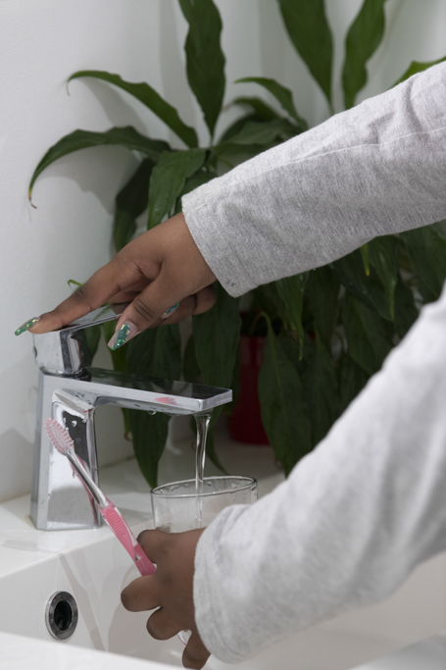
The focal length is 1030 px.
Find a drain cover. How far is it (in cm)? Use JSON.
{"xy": [61, 615], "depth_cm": 74.8}
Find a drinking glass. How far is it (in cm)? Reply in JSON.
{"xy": [199, 504], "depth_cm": 69.8}
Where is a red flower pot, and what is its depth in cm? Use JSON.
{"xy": [248, 394], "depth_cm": 97.3}
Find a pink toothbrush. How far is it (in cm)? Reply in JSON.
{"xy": [100, 499], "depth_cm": 71.8}
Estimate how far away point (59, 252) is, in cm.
85.1
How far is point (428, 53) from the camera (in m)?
0.978
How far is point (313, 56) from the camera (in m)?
0.974
